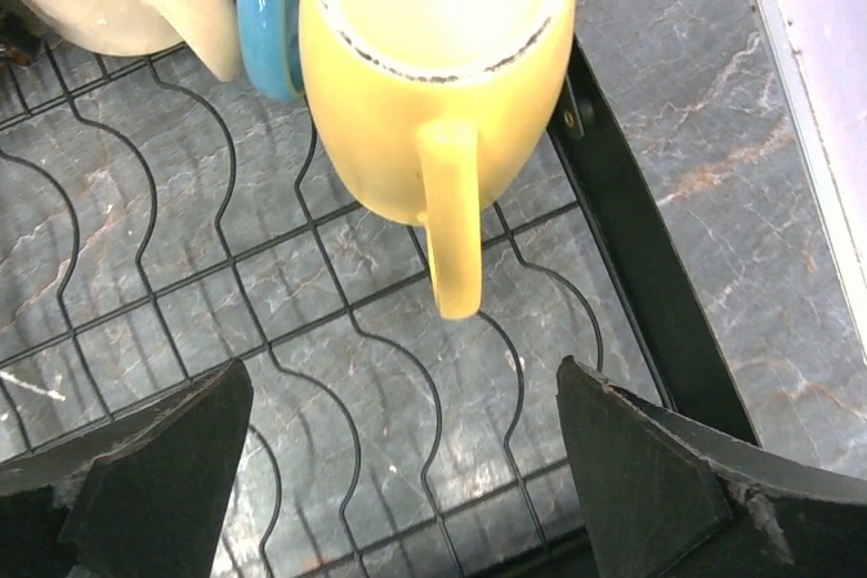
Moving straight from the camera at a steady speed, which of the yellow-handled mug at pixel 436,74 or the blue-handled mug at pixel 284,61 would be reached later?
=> the blue-handled mug
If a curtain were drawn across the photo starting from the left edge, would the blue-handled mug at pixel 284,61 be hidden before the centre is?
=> yes
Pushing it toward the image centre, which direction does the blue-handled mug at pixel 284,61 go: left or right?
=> right
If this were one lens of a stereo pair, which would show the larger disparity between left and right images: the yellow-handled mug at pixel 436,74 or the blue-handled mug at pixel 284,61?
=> the yellow-handled mug
